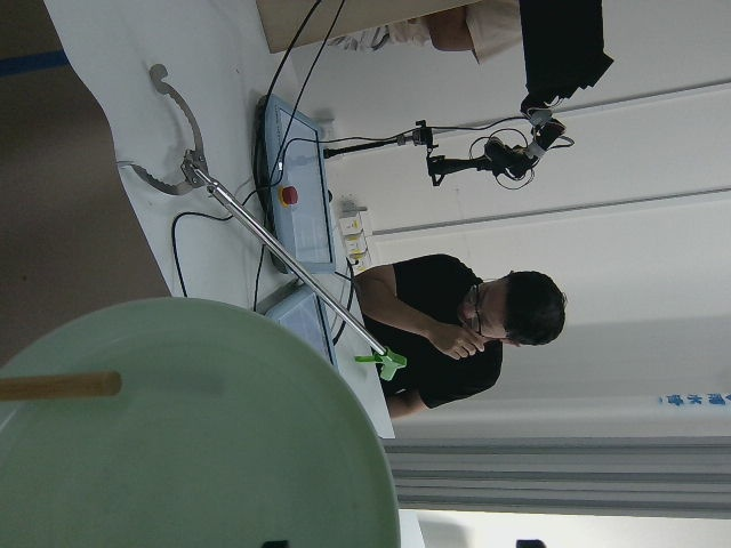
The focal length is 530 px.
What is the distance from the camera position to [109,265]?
40.3cm

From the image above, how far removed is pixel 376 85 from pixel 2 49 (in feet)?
6.790

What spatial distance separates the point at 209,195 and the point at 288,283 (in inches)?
9.66

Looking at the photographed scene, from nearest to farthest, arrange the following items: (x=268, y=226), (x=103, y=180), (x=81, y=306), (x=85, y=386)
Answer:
(x=85, y=386), (x=81, y=306), (x=103, y=180), (x=268, y=226)

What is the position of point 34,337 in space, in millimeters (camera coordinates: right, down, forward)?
(-211, 38, 338)

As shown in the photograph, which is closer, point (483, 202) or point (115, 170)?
point (115, 170)

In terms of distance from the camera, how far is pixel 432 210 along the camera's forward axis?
2.480 meters

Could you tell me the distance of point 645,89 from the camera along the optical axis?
2.065 metres

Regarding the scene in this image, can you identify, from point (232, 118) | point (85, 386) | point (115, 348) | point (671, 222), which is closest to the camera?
point (85, 386)

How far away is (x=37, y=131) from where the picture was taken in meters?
0.353

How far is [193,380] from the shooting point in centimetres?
21.4

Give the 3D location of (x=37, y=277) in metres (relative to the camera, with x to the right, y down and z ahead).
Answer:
(-0.213, 0.001, 0.344)

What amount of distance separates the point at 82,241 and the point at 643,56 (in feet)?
7.261

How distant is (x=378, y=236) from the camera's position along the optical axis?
2602 millimetres

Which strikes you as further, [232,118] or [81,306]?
[232,118]

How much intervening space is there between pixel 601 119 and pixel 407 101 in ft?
2.609

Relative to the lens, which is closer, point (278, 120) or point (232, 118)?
point (232, 118)

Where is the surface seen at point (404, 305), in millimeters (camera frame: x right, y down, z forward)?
(102, 75, 1403)

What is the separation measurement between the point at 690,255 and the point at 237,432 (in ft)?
8.381

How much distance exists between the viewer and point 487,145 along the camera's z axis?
3.351 ft

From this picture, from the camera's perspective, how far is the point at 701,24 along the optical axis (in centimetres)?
192.2

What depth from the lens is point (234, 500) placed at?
207 mm

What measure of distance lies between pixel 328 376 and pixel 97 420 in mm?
91
